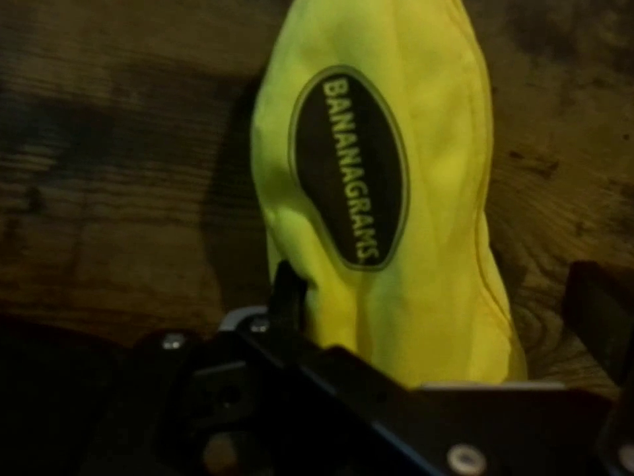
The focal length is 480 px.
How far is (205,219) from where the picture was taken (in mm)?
170

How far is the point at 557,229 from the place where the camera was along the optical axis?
0.633ft

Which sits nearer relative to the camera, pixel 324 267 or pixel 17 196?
pixel 324 267

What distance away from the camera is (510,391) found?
0.090 meters

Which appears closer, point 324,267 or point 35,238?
point 324,267

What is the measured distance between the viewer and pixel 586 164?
190 mm

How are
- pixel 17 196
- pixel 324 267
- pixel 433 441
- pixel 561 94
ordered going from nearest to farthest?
pixel 433 441 → pixel 324 267 → pixel 17 196 → pixel 561 94

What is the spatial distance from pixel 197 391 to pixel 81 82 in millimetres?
109

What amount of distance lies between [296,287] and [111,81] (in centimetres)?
8.9

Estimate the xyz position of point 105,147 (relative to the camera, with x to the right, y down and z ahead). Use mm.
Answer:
(-68, -29, 161)

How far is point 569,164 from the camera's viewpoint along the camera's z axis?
18.9cm

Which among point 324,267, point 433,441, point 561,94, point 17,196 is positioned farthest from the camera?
point 561,94

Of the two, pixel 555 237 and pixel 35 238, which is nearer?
pixel 35 238

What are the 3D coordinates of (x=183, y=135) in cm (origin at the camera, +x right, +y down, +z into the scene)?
(-4.4, -3.4, 16.4)

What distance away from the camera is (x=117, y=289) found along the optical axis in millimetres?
169

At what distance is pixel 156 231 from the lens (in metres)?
0.168

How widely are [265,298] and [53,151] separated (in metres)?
0.084

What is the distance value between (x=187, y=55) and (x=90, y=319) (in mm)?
94

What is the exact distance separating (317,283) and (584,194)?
0.126m

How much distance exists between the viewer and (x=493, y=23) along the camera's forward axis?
0.574ft

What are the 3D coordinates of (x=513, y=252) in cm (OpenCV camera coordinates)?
(8.0, 0.6, 19.2)

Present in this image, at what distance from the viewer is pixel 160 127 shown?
0.163m
